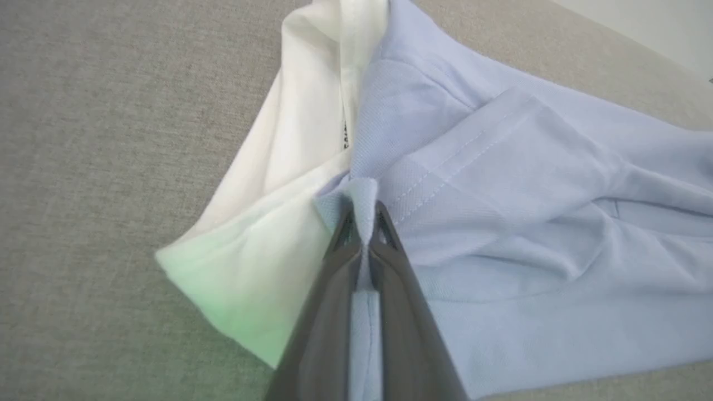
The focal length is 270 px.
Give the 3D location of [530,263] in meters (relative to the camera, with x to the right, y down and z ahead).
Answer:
(0.088, 0.036, 0.134)

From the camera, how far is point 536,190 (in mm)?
133

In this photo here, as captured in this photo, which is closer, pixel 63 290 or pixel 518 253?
pixel 63 290

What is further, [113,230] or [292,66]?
[292,66]

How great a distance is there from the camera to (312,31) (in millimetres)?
150

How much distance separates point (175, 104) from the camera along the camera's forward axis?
0.430ft

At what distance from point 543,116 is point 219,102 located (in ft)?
0.569

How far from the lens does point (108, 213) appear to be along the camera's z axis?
0.109 m

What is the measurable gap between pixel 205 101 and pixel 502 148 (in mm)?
151

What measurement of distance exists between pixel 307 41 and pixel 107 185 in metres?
0.118

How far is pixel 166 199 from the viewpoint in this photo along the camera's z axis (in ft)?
0.377

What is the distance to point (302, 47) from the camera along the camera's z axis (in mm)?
147

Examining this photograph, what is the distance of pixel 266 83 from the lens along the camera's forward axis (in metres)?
0.144

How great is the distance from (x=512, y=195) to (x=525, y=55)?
7.02 inches

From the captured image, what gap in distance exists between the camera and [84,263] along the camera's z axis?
0.335 feet

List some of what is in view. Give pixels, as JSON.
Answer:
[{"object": "collar", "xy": [278, 167]}, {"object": "cloth", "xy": [501, 234]}]

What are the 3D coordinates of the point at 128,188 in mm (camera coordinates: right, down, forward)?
(-96, -1, 113)
